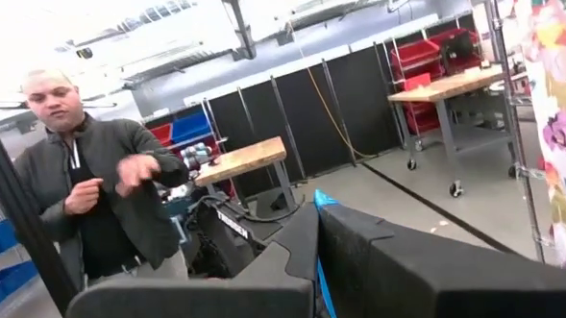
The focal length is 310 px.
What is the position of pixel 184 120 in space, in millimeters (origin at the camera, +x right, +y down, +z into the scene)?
(-1304, -508, 4104)

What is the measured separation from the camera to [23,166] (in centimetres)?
104.8

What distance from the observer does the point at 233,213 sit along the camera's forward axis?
0.625m

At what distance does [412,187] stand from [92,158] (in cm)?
321.8

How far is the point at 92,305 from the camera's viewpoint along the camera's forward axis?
0.036 meters

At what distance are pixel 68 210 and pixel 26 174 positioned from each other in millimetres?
223

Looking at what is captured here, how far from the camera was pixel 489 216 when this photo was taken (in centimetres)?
245.1

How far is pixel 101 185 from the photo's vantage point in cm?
106.8

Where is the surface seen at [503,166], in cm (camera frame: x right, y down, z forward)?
(230.3, 8.0, 320.3)

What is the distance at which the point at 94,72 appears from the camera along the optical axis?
14.318ft

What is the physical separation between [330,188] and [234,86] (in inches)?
83.69

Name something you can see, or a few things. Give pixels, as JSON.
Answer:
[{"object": "person", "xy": [93, 206]}]

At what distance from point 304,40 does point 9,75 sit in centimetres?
391.9

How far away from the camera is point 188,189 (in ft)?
8.372

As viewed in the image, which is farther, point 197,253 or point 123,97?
point 123,97

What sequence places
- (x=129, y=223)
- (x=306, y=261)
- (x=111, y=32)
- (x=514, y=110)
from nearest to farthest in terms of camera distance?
(x=306, y=261)
(x=129, y=223)
(x=514, y=110)
(x=111, y=32)

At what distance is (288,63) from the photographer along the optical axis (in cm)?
481.6

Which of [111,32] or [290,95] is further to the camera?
[290,95]
